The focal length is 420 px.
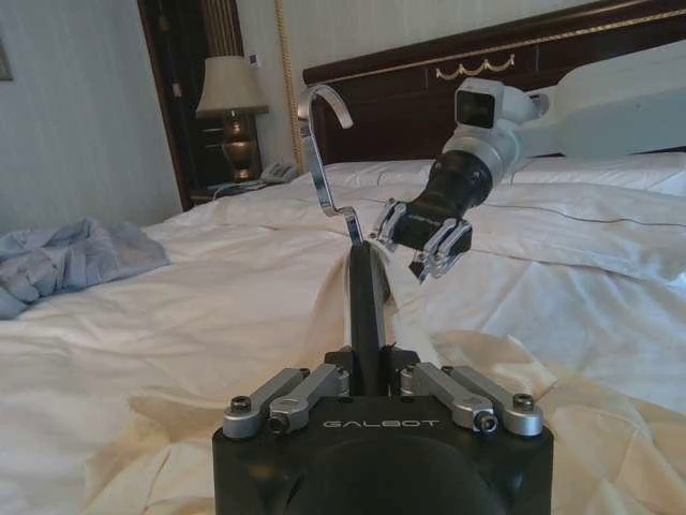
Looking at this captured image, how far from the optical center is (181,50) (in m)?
3.421

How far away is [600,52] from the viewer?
1494mm

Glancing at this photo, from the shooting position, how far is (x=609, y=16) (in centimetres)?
144.6

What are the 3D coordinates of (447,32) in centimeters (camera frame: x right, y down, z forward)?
(45.3, -101.4, 185.1)

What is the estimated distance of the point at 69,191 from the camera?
3090 millimetres

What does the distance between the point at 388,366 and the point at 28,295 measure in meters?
0.894

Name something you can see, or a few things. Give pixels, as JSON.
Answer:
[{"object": "dark hanger", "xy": [364, 291]}]

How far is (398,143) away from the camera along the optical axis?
212.7 centimetres

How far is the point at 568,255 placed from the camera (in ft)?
2.462

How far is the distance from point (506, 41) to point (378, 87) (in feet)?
2.094

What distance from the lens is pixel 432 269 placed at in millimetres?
396

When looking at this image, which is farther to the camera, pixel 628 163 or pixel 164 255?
pixel 628 163

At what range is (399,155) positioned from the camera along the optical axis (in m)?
2.150

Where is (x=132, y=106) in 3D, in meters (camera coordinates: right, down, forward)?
(-1.696, -1.247, 3.353)

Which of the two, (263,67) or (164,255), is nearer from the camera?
(164,255)

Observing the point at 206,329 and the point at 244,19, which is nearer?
the point at 206,329

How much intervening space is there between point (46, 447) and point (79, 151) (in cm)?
332.3

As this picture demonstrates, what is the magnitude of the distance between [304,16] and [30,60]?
196.5 centimetres
